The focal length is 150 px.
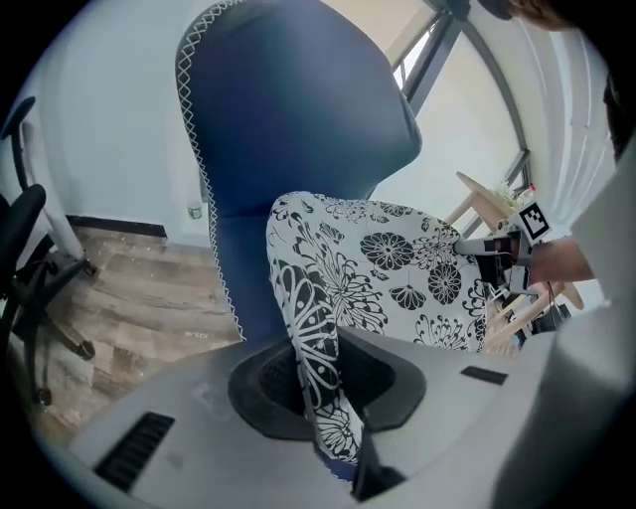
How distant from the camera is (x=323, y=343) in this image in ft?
0.264

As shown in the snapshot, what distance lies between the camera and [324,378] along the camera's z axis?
0.073m

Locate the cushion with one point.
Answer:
(378, 278)
